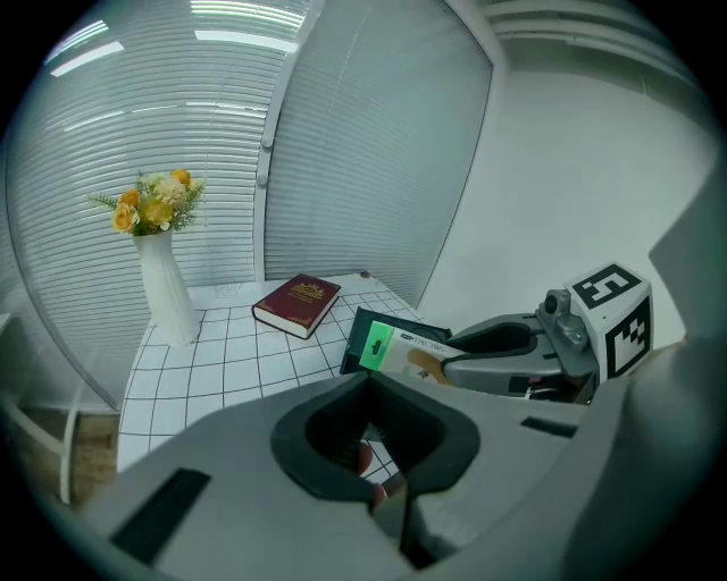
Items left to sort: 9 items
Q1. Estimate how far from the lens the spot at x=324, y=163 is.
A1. 19.2 inches.

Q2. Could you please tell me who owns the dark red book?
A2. Sorry, the photo can't show that.

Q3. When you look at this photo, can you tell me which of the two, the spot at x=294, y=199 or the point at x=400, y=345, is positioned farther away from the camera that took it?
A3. The spot at x=294, y=199.

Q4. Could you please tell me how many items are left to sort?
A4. There are 9 items left to sort.

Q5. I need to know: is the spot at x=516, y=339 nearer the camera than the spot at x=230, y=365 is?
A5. Yes.

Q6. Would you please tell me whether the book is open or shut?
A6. It is shut.

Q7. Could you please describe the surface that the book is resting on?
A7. It is resting on a white tabletop with a grid of dark lines.

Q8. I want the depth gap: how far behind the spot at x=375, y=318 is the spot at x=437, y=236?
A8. 25.3 inches.

